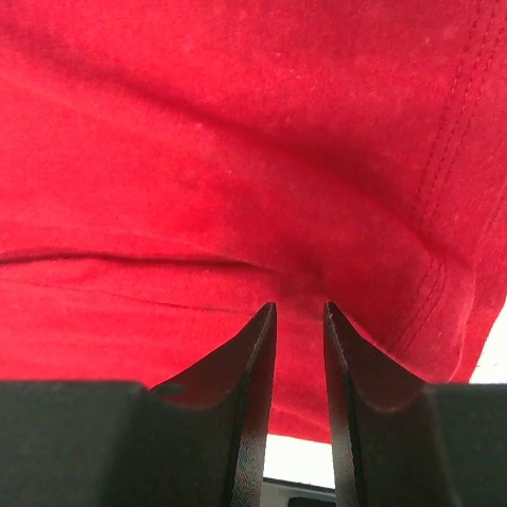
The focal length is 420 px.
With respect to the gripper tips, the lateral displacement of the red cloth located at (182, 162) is 41 mm to the left.
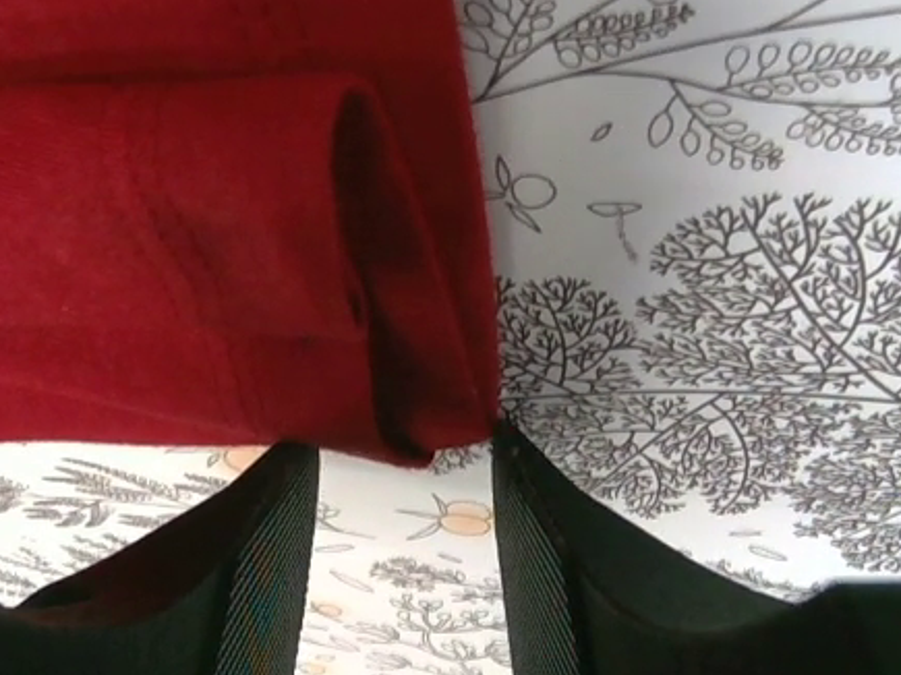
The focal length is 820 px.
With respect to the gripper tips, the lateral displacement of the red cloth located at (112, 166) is 32 mm to the left.
